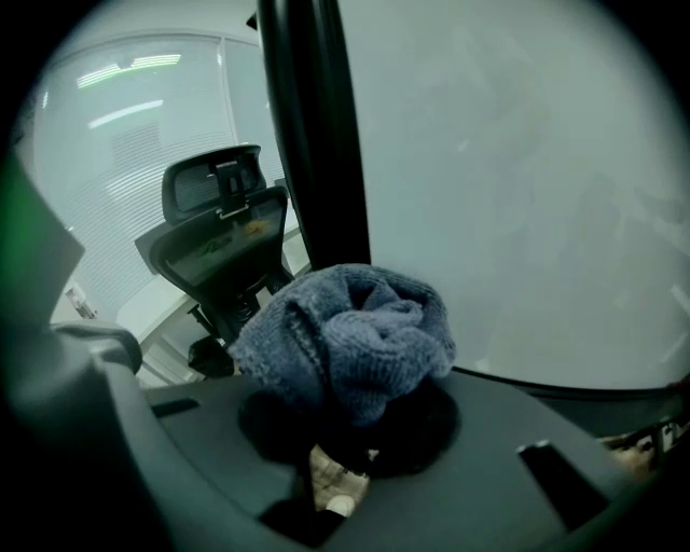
(1) Find the distance between the point at 278,280 and the camera.
Solution: 0.804 metres.
(2) Looking at this photo, what's the depth of the point at 225,266?
Solution: 0.519 metres.
(3) Please tell me the depth of the point at 257,242 as seen from the camera.
Solution: 0.573 metres.
(4) For this image, determine the depth of the point at 225,208.
Solution: 0.365 metres.
